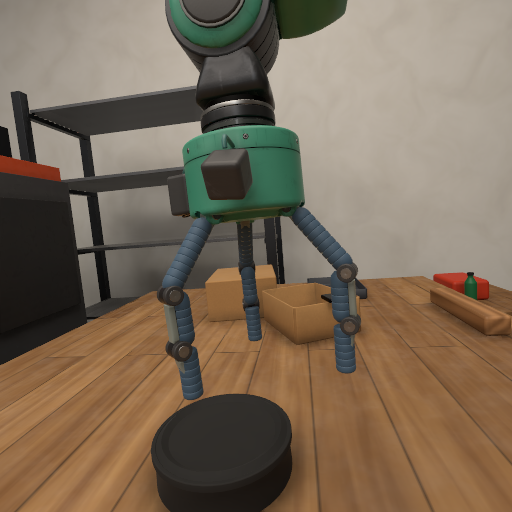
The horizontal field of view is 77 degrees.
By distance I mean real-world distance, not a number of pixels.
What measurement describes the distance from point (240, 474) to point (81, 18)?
3.90 meters

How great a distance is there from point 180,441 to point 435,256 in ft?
9.49

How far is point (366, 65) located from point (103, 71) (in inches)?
92.89

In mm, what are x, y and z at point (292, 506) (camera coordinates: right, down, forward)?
(41, 283, 364)

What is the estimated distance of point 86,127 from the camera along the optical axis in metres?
2.38

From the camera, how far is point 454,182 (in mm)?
2698

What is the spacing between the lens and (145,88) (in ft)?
9.68

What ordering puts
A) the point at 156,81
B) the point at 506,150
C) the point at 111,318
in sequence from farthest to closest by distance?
1. the point at 156,81
2. the point at 506,150
3. the point at 111,318

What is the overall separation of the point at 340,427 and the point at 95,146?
3.34m

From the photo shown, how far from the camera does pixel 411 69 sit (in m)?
2.65

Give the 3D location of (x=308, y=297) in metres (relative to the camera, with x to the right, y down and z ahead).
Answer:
(0.181, 0.143, 1.111)

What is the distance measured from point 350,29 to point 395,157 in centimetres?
112.0

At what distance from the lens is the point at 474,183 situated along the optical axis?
267.9cm

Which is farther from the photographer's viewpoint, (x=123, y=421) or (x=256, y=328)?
(x=123, y=421)

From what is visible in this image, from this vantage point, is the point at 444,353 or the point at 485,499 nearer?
the point at 485,499

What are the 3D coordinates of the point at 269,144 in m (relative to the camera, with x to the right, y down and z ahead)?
(0.010, -0.081, 0.234)

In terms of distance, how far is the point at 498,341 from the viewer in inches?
29.62

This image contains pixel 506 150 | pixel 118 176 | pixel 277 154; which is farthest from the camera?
pixel 506 150

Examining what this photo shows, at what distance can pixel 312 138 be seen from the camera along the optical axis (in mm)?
2808

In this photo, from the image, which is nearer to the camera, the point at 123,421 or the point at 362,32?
the point at 123,421

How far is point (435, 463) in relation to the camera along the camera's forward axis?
408mm

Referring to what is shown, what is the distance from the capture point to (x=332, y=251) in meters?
0.25

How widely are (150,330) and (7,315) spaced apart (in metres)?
0.60
